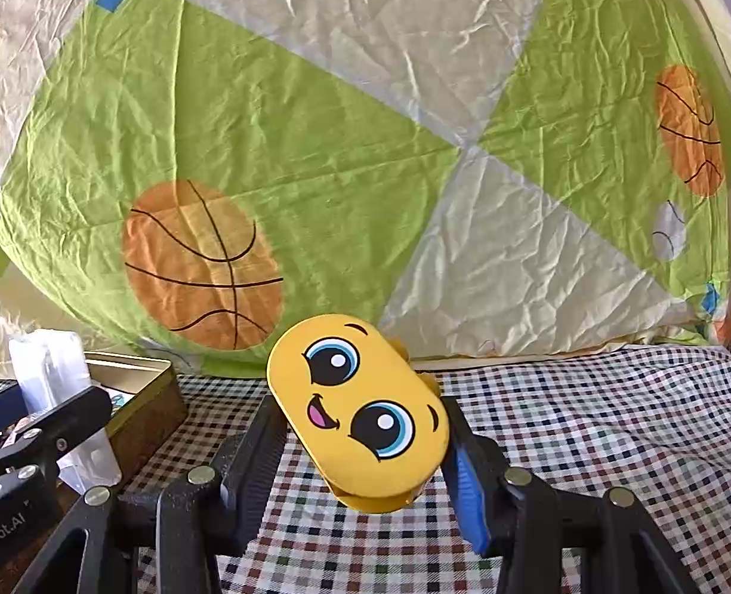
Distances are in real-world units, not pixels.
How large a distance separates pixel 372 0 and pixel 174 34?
175 mm

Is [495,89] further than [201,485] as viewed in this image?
Yes

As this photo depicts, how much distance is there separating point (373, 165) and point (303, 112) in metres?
0.071

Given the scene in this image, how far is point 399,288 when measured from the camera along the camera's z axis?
1.004ft

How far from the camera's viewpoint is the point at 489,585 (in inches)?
5.27

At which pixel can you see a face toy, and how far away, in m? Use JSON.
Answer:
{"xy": [358, 412], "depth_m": 0.094}

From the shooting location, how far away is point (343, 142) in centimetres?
27.1

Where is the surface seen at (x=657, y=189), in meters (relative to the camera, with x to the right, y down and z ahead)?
(0.308, -0.116, 0.283)

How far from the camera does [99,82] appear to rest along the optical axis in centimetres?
23.4

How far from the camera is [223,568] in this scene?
0.150 meters

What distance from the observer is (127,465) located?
0.690 feet

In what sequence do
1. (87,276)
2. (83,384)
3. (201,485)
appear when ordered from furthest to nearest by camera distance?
(87,276)
(83,384)
(201,485)

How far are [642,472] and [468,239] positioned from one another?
23.1 centimetres

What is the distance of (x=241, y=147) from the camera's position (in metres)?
0.267

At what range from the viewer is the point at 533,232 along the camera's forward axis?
0.969 ft

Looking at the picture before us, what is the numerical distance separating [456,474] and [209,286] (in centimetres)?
26.9

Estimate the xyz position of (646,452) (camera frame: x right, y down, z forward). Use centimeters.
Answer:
(20.7, 11.1, 19.2)

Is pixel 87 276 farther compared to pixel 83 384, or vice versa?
pixel 87 276
